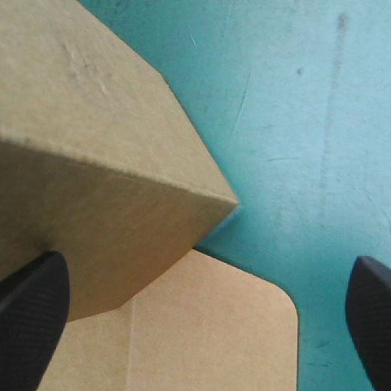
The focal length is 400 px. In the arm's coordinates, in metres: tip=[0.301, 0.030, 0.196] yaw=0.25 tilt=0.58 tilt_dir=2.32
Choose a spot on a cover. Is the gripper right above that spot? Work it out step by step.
Cover: pixel (217, 326)
Going straight down, the gripper lands at: (264, 259)
Gap right in the picture ~ -0.028 m
Gap up in the picture ~ -0.039 m
Picture right, in the arm's axes = (cos(yaw), sin(yaw)) = (cos(0.25), sin(0.25)) = (0.969, 0.247)
Picture up, in the arm's axes = (-sin(yaw), cos(yaw)) = (-0.247, 0.969)
Move = gap right * picture right + gap up * picture up = -0.028 * (0.969, 0.247) + (-0.039) * (-0.247, 0.969) = (-0.017, -0.045) m
Target = tip + move = (0.301, 0.030) + (-0.017, -0.045) = (0.284, -0.015) m
Length of the move = sqrt((-0.017)**2 + (-0.045)**2) = 0.048 m
Lined up (within 0.02 m)? 0.048 >= 0.02, so no
